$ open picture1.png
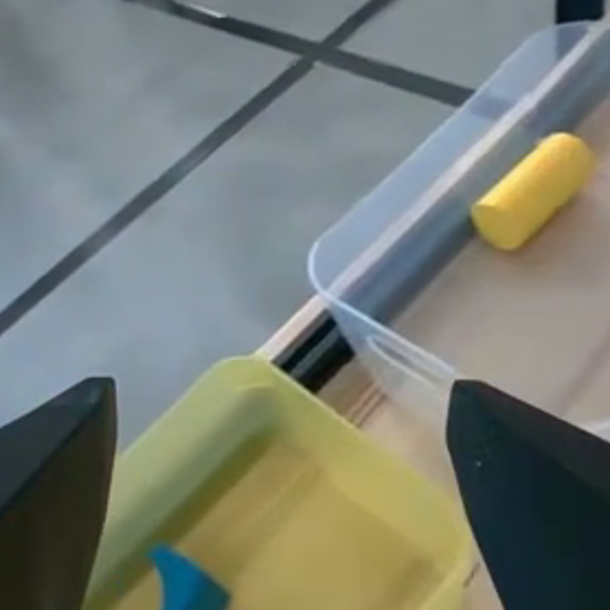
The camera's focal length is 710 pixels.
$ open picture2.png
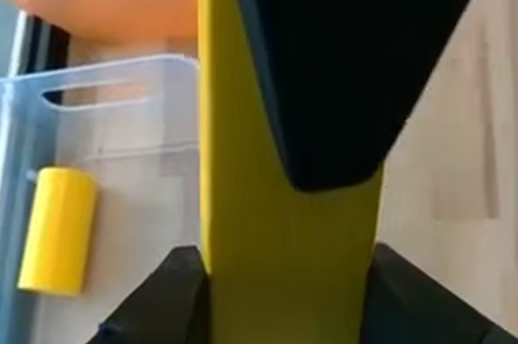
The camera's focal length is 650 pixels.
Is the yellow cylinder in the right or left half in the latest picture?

left

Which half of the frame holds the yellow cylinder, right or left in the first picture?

right

